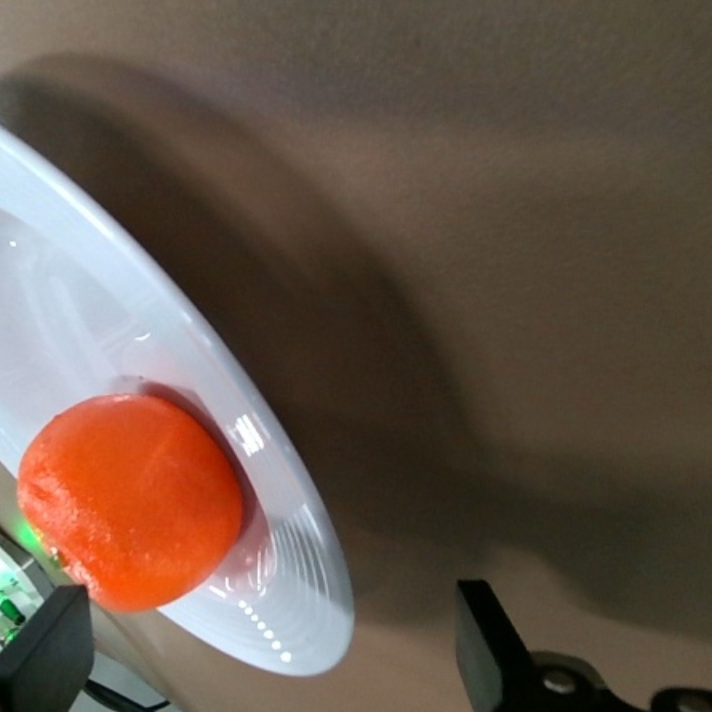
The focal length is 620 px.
The distance from the orange @ <128, 487> to the plate @ <36, 311> is 8 cm.
The orange is roughly 6 cm across.
The plate is at a depth of 22 cm.
The camera is separated from the orange by 18 cm.
